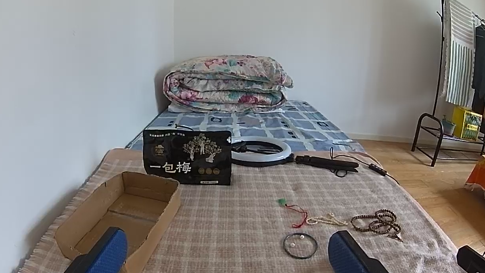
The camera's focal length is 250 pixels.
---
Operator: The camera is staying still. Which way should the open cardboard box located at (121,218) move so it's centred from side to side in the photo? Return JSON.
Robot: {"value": "right"}
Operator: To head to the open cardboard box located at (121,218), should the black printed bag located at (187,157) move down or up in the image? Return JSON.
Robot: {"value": "down"}
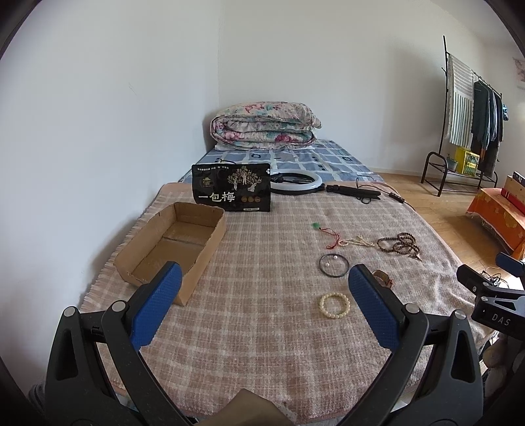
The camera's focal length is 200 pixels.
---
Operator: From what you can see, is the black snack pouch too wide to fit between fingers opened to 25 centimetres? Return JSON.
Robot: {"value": false}
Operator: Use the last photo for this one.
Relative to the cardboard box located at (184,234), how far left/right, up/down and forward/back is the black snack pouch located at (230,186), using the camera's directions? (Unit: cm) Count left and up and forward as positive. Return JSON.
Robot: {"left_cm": -10.9, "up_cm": 13.0, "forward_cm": 9.3}
